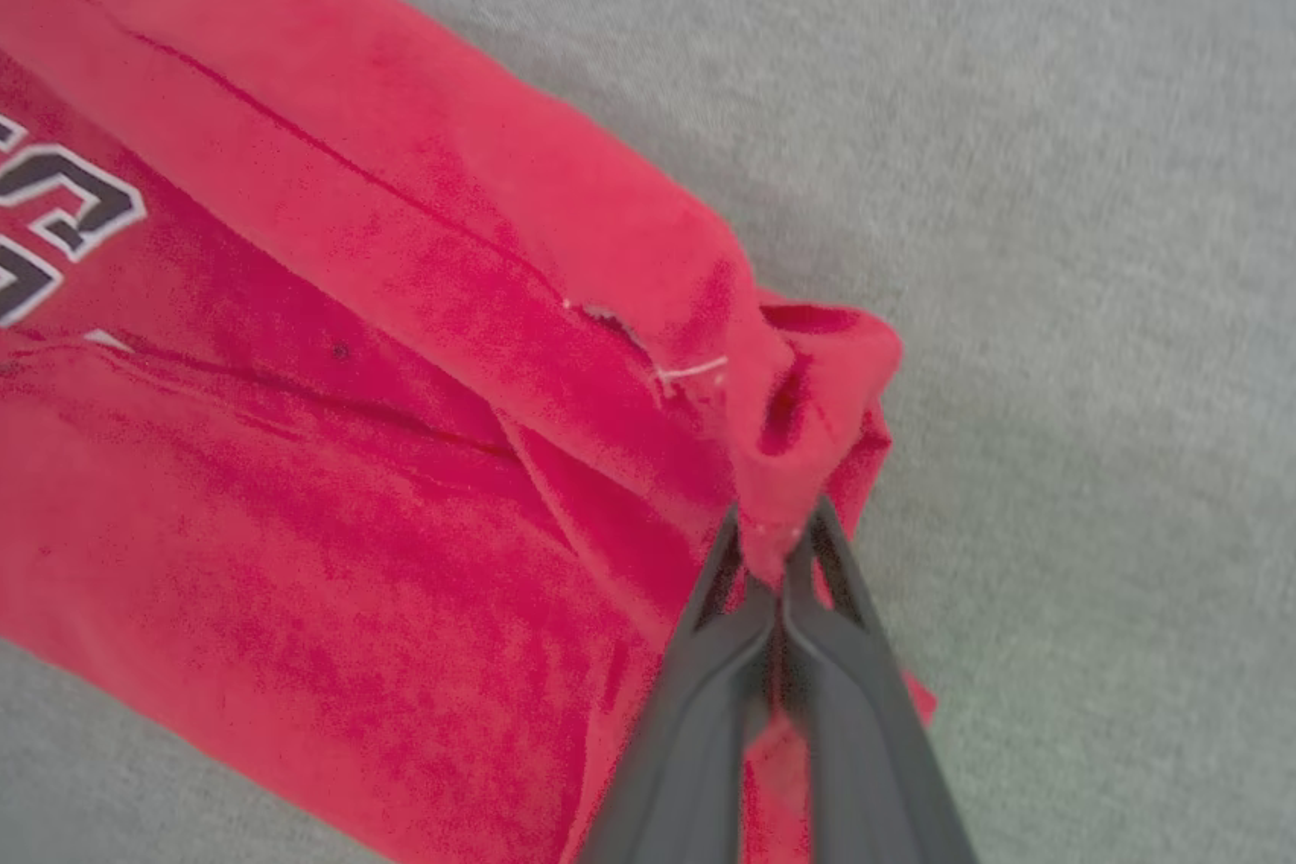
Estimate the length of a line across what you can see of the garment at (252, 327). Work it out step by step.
Physical span ≈ 16.7 cm
Edges: (69, 669), (420, 15)
Span in the image = √((420 - 69)² + (669 - 15)²) = 742 px
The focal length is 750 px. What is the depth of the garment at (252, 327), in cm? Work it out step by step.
Distance = focal length · physical span / span in the image = 750 · 16.7 / 742 = 16.9 cm
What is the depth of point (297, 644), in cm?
16.0
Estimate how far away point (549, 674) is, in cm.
16.0
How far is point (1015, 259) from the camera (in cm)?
18.4
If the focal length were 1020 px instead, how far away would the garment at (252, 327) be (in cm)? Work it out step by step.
Distance = focal length · physical span / span in the image = 1020 · 16.7 / 742 = 23.0 cm
